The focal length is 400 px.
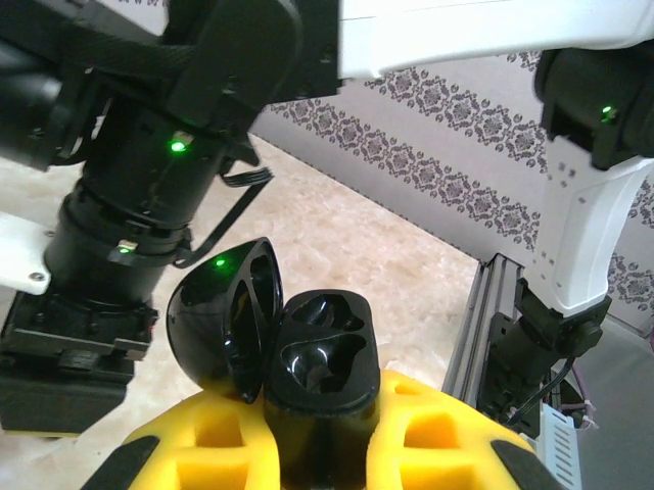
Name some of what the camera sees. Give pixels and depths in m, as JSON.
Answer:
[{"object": "charging case", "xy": [321, 351], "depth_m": 0.081}, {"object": "aluminium rail", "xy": [480, 326], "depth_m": 0.574}]

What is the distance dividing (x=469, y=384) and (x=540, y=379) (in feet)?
0.299

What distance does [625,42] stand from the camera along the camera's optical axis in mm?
212

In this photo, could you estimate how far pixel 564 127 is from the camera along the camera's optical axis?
0.292m

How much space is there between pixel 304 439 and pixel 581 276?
1.268ft

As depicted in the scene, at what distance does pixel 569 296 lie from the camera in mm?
384

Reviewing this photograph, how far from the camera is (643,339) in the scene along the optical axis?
699mm

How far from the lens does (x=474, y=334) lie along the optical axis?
1.814 feet

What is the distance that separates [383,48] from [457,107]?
1.996 ft

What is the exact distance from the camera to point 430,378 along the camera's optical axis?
1.488ft

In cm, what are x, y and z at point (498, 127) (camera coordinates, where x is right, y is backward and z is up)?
(31.0, -69.6, 21.1)

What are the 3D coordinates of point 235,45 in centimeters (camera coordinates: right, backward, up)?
(-3.0, -13.9, 7.1)

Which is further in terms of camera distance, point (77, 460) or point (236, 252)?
point (77, 460)

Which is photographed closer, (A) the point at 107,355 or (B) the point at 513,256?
(A) the point at 107,355

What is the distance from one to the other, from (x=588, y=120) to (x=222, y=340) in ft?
0.968

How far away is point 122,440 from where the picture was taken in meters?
0.294

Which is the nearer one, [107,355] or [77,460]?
[107,355]

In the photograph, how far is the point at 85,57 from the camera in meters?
0.144
